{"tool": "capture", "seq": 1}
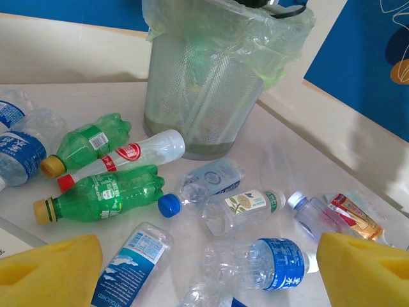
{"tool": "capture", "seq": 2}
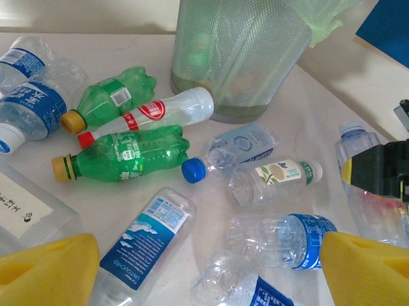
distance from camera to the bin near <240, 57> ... 37 cm.
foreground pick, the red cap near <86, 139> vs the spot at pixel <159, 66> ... The red cap near <86, 139>.
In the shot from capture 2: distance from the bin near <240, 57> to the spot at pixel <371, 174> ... 23 cm.
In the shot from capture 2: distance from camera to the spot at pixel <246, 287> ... 22 cm.
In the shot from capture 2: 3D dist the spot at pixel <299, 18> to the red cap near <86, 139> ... 32 cm.
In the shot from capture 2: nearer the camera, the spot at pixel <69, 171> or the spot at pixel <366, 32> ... The spot at pixel <69, 171>.
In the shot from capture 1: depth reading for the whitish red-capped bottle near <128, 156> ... 38 cm.
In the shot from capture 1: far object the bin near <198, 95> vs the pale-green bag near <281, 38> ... The bin.
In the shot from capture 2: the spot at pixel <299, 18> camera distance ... 32 cm.
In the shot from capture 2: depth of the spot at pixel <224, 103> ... 43 cm.
